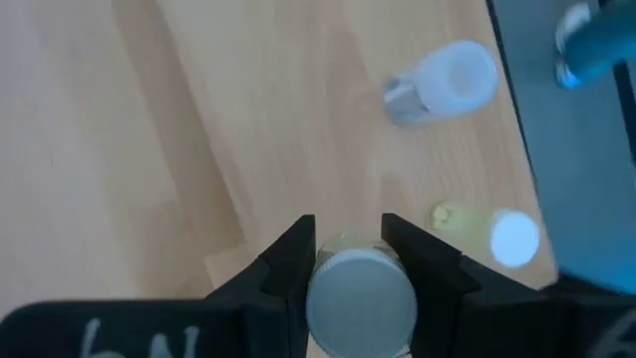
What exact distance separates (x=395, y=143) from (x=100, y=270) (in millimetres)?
219

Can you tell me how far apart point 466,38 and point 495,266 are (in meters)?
0.152

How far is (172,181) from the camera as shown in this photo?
22.7 cm

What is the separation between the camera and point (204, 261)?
23.3 centimetres

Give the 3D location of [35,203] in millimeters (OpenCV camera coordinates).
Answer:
(-187, 18, 213)

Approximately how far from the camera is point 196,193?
9.05 inches

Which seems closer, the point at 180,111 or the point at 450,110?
the point at 450,110

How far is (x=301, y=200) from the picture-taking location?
197 millimetres

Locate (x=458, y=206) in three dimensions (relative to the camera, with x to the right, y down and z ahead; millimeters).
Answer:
(94, 19, 209)

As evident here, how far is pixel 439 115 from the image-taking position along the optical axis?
16.4 cm

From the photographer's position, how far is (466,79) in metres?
0.148

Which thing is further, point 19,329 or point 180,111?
point 180,111

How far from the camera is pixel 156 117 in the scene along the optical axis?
223mm

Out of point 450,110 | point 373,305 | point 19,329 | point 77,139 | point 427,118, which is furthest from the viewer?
point 77,139

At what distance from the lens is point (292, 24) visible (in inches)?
7.54

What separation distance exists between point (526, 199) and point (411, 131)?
0.096 meters

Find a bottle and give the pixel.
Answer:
(360, 294)

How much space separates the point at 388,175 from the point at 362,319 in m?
0.140
